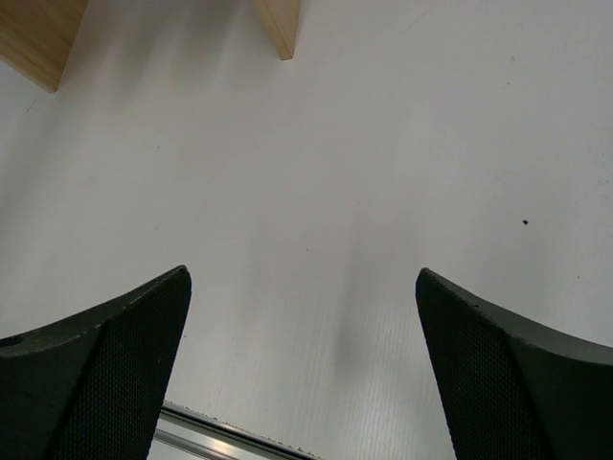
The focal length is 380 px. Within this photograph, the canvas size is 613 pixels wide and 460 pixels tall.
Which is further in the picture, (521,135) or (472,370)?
(521,135)

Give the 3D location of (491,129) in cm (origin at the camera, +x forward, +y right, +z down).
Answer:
(34.4, 17.0, -9.2)

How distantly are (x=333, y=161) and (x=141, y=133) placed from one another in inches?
10.37

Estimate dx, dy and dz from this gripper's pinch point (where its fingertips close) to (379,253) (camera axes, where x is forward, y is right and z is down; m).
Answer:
(0.192, 0.068, 0.004)

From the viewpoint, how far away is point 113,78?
20.74 inches

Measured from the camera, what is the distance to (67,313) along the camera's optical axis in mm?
429

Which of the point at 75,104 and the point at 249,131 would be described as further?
the point at 75,104

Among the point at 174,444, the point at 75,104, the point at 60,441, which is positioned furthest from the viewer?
the point at 75,104

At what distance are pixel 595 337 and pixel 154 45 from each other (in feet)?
1.962

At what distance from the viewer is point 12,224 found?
502 millimetres

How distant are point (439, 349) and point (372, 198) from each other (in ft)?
0.813

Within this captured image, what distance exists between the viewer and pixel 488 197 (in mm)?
327

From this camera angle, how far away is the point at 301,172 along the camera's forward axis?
0.390 metres

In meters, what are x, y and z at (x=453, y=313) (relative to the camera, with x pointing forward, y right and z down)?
(0.109, 0.043, 0.025)

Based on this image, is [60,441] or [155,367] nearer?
[60,441]

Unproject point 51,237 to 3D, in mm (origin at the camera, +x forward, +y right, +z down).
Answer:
(473, -327, 10)

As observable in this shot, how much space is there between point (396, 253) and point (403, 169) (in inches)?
3.26

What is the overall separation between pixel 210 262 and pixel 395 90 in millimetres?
261

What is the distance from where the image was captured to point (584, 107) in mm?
325

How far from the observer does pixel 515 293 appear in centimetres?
29.9

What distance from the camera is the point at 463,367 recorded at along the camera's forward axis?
0.103 m

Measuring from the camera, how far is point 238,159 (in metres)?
0.419

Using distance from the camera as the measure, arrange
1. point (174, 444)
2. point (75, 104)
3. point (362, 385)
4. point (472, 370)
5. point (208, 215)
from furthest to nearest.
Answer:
point (75, 104) → point (208, 215) → point (174, 444) → point (362, 385) → point (472, 370)

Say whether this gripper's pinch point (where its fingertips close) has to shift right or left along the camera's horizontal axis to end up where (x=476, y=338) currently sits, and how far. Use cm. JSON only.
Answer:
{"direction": "right", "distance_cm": 4.6}

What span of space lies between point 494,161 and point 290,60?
254 mm

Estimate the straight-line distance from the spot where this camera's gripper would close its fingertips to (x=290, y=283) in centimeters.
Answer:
21.3

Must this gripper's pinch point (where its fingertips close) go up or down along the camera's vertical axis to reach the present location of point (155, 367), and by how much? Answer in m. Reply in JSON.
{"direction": "down", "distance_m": 0.024}
